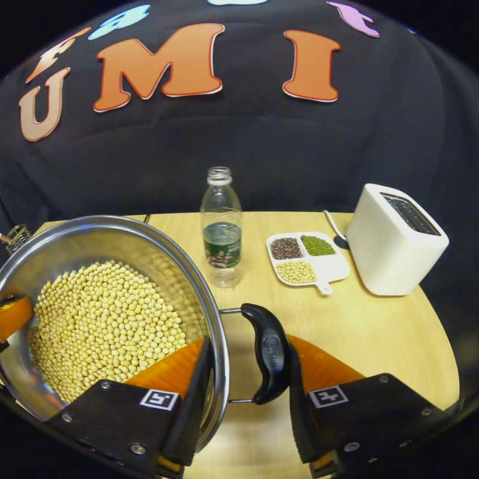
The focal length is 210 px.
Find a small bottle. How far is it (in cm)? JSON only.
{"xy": [219, 205], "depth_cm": 26.7}
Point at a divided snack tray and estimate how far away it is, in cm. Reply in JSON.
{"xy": [328, 265], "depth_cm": 38.8}
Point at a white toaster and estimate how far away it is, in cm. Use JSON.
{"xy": [396, 238], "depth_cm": 26.0}
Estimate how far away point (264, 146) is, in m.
0.51
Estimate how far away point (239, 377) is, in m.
0.23
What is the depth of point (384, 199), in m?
0.33
